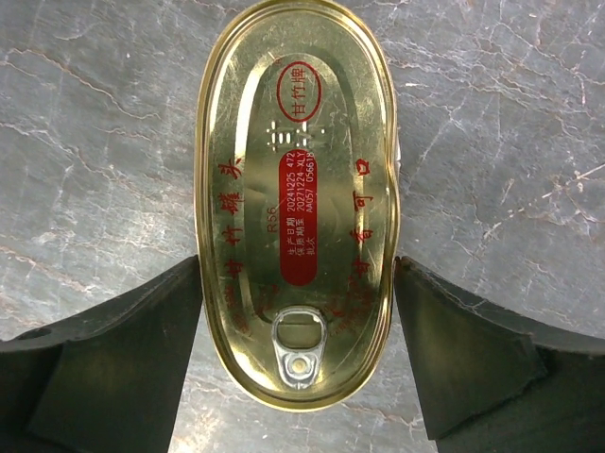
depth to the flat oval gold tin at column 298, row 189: 5.2 inches
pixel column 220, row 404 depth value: 7.5 inches
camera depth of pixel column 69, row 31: 6.3 inches
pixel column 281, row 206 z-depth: 5.2 inches
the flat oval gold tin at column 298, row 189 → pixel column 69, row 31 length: 5.0 inches
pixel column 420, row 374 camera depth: 4.7 inches
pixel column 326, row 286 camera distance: 5.4 inches
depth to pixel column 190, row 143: 6.6 inches
